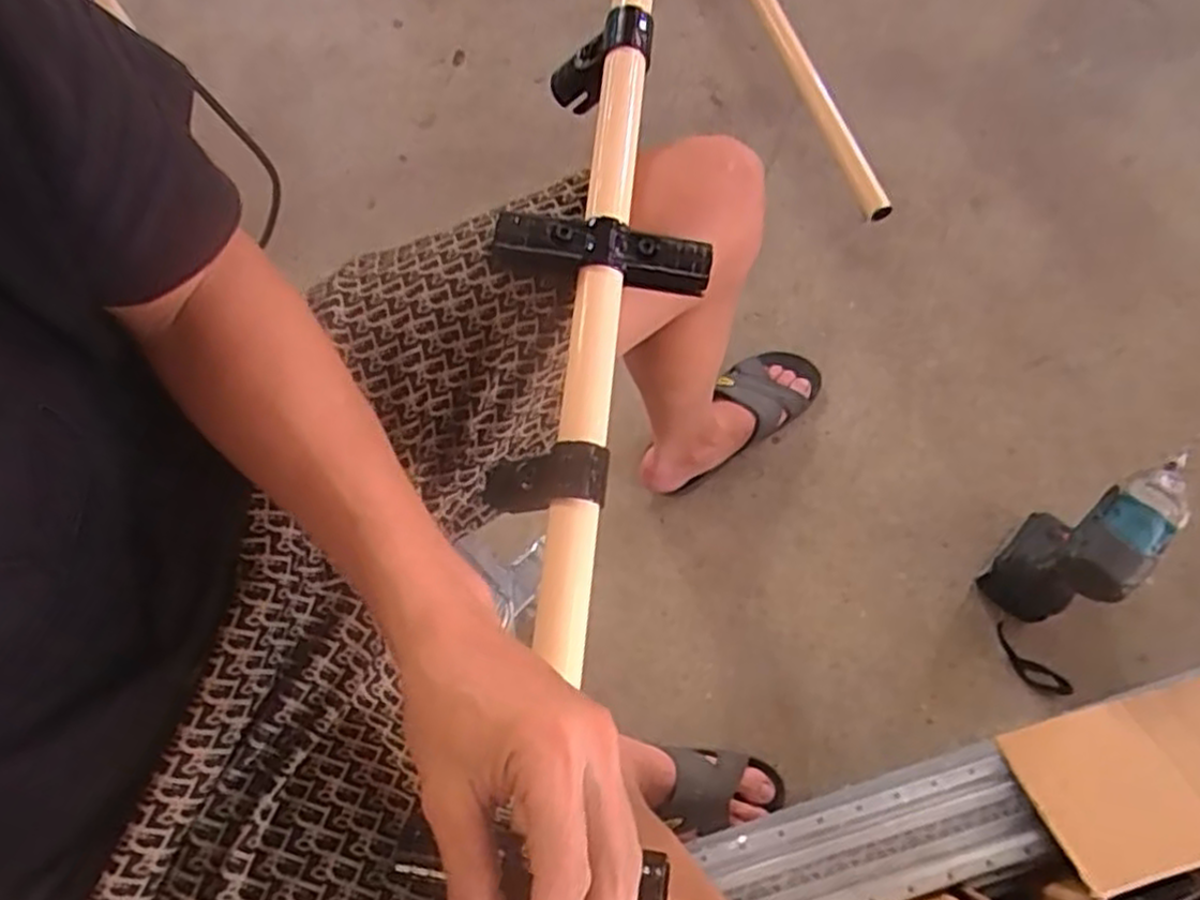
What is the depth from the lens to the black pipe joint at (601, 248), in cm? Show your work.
Edges: (493, 233), (711, 269)
Actual span parallel to the image plane ≈ 13.4 cm
Span in the image = √((711 - 493)² + (269 - 233)²) = 221 px
Focal length ≈ 790 px
Distance from the camera = focal length · actual span / span in the image = 790 · 13.4 / 221 = 47.9 cm
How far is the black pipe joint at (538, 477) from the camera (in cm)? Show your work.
Edges: (486, 479), (608, 471)
Actual span parallel to the image plane ≈ 7.1 cm
Span in the image = √((608 - 486)² + (479 - 471)²) = 122 px
Distance from the camera = focal length · actual span / span in the image = 790 · 7.1 / 122 = 46.0 cm
